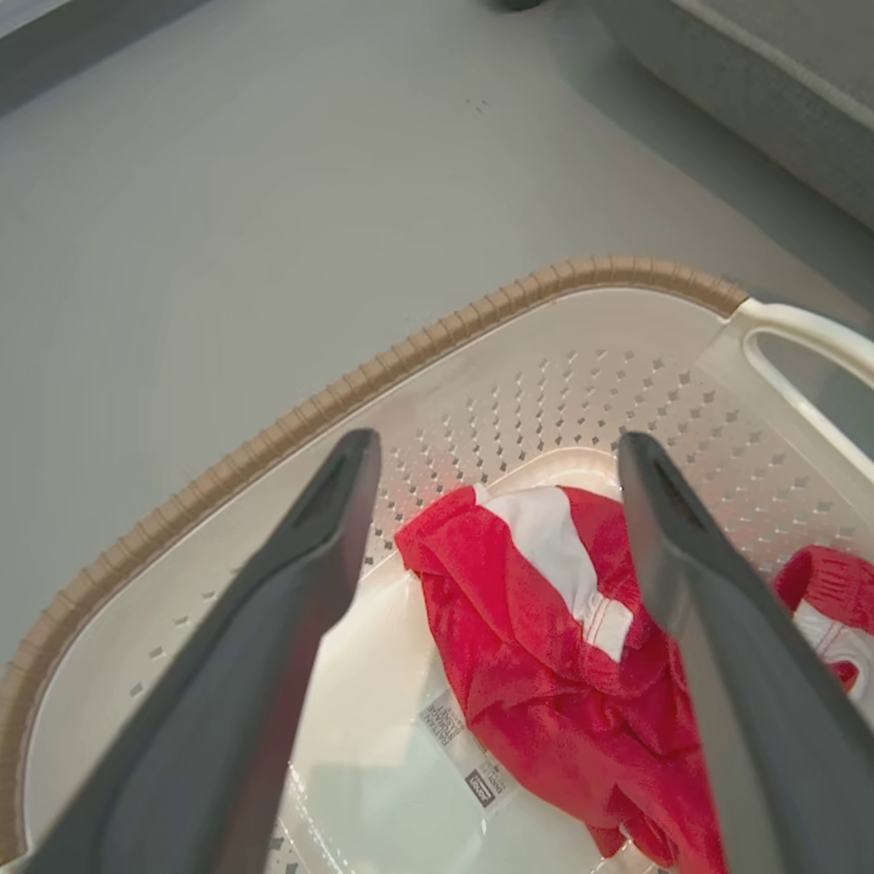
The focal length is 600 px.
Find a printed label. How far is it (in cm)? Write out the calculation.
Location: (478, 768)
Edges: (431, 701), (504, 804)
Apparent size = sqrt((504 - 431)**2 + (804 - 701)**2) = 126 px
True size ~ 5.9 cm
Distance from the camera = focal length * true size / apparent size = 600 * 5.9 / 126 = 28.1 cm
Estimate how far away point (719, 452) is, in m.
0.268
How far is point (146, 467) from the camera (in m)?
0.349
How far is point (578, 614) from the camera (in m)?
0.274
